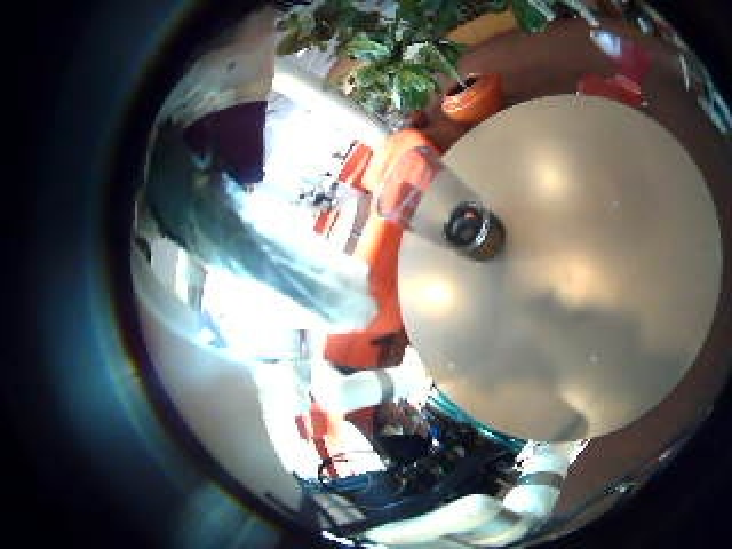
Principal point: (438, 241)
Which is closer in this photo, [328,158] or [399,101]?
[399,101]

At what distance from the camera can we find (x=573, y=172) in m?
0.30

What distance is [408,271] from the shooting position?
0.54 metres

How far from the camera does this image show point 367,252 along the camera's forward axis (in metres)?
1.01

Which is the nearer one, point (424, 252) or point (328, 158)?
point (424, 252)

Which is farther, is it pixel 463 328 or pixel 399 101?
pixel 399 101

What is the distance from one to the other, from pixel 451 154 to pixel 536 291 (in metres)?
0.53

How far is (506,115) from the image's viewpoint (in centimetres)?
47.5

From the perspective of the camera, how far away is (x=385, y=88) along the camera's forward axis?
1.46 m

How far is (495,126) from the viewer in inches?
19.47

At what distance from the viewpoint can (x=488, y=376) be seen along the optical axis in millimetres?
283

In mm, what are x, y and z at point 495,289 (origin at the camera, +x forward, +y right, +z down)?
(345, 117, 100)

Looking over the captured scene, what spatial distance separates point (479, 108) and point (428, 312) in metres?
1.73

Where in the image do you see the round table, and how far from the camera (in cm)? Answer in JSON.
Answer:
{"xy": [573, 309], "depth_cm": 23.9}

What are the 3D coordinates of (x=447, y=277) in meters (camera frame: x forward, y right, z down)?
(0.431, 0.019, 0.092)

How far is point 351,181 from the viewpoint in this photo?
2.67 m

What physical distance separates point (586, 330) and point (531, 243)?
19.7 centimetres

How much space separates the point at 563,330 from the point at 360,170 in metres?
3.16
